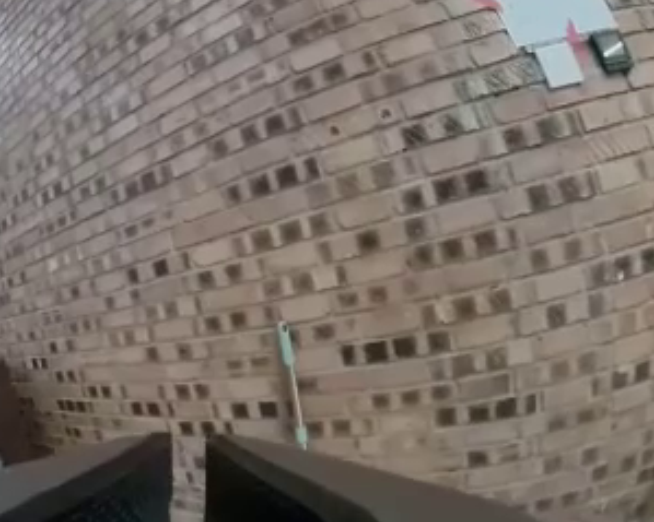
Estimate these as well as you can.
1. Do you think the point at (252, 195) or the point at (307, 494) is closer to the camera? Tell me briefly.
Should be the point at (307, 494).
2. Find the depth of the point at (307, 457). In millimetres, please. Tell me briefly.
Roughly 89 millimeters from the viewpoint.
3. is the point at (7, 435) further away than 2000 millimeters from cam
No
